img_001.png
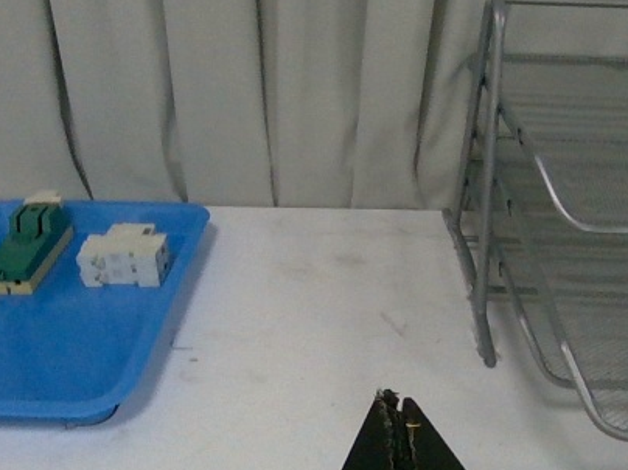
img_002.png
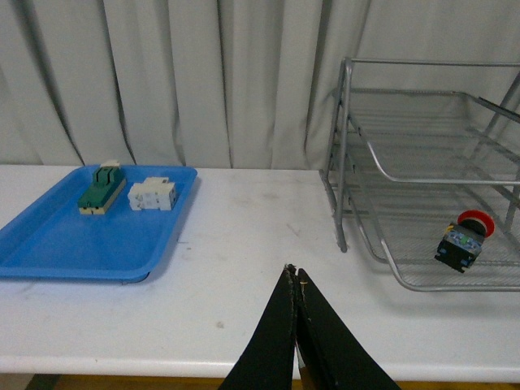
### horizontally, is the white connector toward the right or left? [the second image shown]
left

